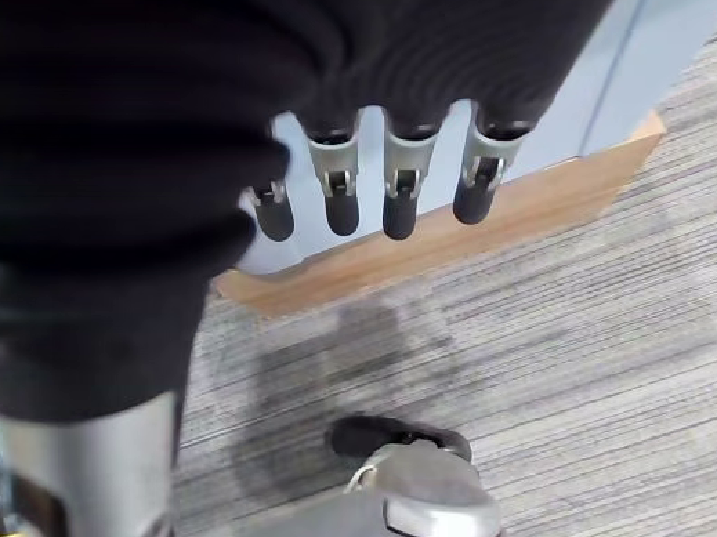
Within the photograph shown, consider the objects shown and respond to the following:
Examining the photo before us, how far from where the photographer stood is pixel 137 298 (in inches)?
2.14

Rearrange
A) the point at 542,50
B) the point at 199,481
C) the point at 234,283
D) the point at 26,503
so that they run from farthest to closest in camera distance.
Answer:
the point at 199,481
the point at 234,283
the point at 542,50
the point at 26,503

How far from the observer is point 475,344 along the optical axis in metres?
0.562

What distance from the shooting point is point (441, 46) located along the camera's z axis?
0.081 m

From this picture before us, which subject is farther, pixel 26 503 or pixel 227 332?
pixel 227 332

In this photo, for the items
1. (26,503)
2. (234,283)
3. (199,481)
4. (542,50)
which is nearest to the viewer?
(26,503)

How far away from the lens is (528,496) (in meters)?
0.510

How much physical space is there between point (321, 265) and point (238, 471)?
0.308 metres

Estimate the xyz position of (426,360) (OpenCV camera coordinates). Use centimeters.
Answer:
(8.7, 12.1, 56.4)

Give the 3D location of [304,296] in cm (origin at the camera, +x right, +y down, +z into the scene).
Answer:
(-7.1, 3.7, 56.6)

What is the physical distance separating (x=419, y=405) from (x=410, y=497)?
30.0 cm

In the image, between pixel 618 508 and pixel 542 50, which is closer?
pixel 542 50

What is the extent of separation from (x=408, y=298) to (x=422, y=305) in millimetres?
20

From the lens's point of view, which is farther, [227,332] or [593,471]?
[227,332]

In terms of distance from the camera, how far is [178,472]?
0.576m

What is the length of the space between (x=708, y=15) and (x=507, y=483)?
1.546 feet

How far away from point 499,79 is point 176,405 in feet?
0.285

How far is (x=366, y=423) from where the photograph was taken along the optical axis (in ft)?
1.828

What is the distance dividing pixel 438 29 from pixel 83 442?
0.085 meters

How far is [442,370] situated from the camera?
558 millimetres

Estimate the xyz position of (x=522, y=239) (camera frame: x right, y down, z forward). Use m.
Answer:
(0.219, -0.037, 0.601)

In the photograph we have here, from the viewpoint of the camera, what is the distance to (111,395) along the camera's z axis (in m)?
0.057

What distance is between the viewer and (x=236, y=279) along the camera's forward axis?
461 mm
